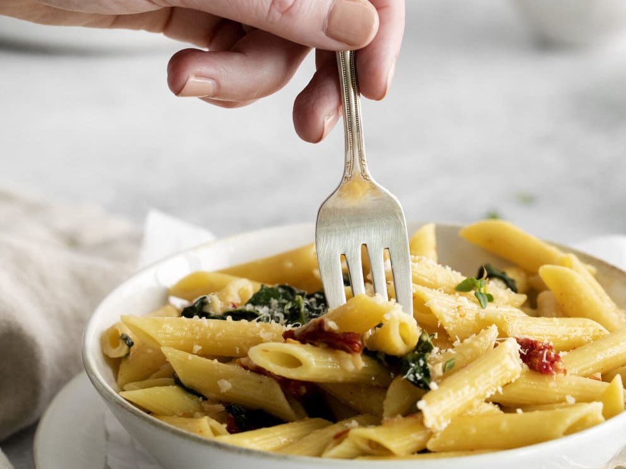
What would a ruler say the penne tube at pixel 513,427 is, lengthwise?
about 4.9 cm
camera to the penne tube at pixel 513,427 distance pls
about 52.0 cm
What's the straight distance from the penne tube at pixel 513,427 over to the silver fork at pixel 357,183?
about 10.8 cm
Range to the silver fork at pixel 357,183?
about 59.0 cm
